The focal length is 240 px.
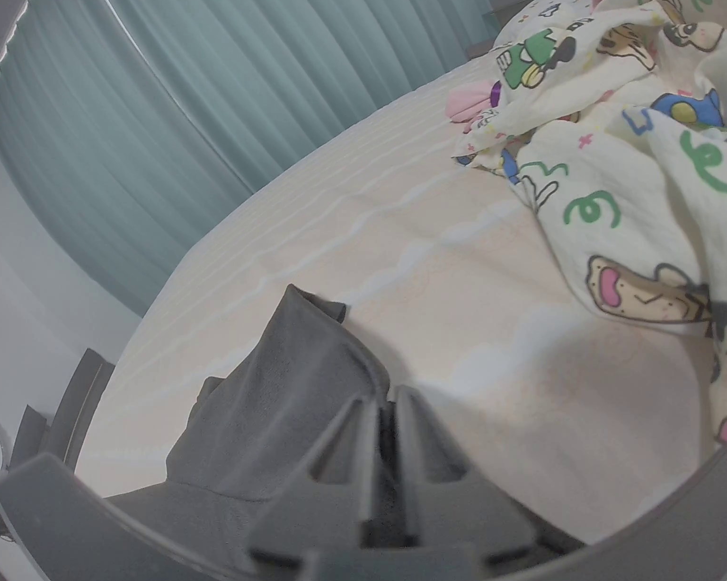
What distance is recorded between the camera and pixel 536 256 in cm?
9.7

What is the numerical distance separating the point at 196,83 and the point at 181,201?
66.3 centimetres

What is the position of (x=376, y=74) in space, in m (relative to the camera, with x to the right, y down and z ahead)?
(0.049, -1.013, 0.901)

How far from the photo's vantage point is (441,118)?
295 mm

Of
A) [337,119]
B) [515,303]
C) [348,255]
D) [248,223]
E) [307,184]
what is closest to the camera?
[515,303]

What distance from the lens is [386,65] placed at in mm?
872

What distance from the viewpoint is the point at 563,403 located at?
62mm

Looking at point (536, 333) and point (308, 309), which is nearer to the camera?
point (536, 333)

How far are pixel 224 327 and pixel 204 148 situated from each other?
1.30 m

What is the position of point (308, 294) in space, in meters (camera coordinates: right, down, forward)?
(-0.038, 0.003, 0.172)

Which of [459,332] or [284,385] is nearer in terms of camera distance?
[459,332]

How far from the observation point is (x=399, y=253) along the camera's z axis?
0.15 m

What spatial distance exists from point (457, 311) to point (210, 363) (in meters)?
0.22

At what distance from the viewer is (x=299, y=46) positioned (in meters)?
0.77

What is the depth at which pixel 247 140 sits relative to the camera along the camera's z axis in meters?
1.04

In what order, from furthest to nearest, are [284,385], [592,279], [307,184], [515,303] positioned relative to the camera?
[307,184]
[284,385]
[515,303]
[592,279]

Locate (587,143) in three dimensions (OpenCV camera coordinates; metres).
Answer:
(0.086, -0.054, 0.061)

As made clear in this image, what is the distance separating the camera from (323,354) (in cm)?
11.8

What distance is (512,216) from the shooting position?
0.389 feet

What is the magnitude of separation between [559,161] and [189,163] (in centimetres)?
155.2

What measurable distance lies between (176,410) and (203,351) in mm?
64

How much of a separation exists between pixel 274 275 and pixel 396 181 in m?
0.15

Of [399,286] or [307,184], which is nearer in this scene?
[399,286]
